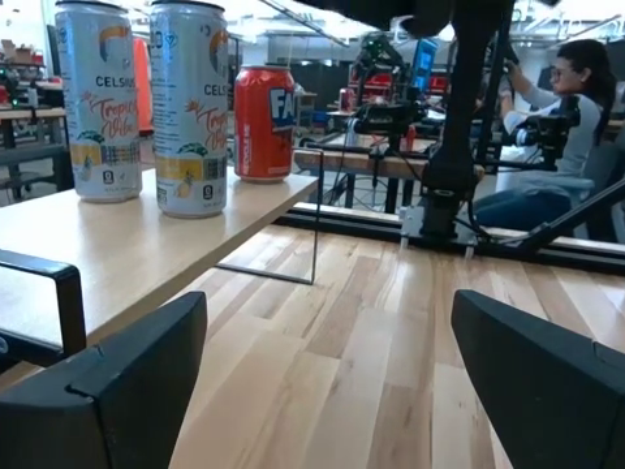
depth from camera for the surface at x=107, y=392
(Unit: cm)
Looks like 6.0 centimetres.
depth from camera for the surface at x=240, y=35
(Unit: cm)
Looks like 395.4 centimetres.
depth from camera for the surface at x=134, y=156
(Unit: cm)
Looks like 37.4 centimetres.
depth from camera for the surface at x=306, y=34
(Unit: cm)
Looks like 385.8 centimetres.
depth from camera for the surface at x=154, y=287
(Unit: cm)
Looks like 22.3 centimetres.
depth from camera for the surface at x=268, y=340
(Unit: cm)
Looks like 44.1 centimetres.
